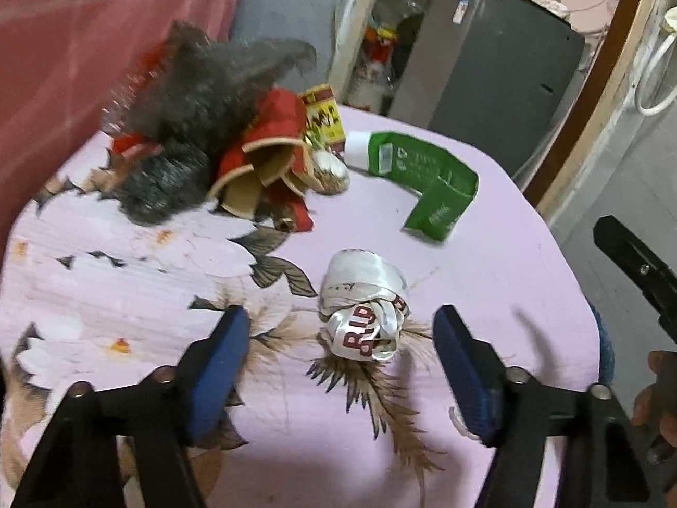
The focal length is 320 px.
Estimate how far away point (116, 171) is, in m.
0.183
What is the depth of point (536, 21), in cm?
75.4
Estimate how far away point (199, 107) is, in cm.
15.3
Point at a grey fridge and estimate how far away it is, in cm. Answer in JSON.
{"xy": [488, 72], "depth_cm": 90.0}
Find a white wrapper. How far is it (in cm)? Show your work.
Pixel: (363, 298)
Opposite edges: (320, 295), (406, 317)
Apparent size = sqrt((406 - 320)^2 + (317 - 295)^2) = 89 px
True size: about 3.8 cm
Depth = focal length * true size / apparent size = 320 * 3.8 / 89 = 13.7 cm
